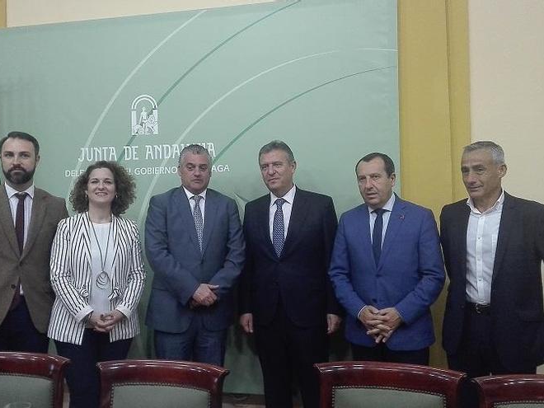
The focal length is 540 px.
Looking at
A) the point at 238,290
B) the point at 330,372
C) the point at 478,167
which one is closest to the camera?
the point at 330,372

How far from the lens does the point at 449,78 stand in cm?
333

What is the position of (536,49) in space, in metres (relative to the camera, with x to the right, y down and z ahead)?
(1.55, -0.91, 3.28)

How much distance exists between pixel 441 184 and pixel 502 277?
0.91 metres

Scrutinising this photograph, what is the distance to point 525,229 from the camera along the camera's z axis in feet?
8.24

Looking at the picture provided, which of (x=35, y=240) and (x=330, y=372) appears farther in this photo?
(x=35, y=240)

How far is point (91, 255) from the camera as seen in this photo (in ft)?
8.49

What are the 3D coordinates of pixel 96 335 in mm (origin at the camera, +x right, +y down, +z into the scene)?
(-873, 651, 2632)

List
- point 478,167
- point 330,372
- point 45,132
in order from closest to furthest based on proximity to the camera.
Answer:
point 330,372
point 478,167
point 45,132

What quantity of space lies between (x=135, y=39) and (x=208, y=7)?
53 cm

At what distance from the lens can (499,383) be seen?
67.5 inches

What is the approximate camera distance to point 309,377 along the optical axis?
9.27 ft

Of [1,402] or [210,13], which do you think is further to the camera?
[210,13]

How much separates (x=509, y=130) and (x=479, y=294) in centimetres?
121

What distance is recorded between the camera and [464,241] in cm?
256

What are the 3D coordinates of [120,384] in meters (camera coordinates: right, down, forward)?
(-0.52, 0.62, 1.82)

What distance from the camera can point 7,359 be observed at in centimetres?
190

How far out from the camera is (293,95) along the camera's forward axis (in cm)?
338

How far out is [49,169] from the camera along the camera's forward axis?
11.9 ft

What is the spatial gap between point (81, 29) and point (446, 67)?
2.39 metres

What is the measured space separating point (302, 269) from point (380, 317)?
0.48 m

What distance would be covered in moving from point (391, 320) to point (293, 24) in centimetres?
192
